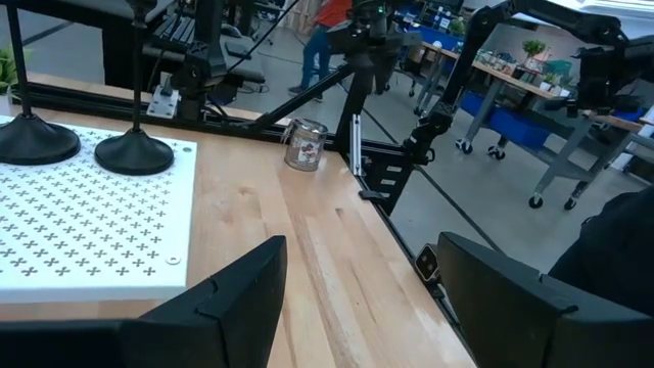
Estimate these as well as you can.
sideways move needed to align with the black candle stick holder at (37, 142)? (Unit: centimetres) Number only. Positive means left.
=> 25.7
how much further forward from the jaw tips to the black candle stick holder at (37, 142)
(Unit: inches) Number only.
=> 6.9
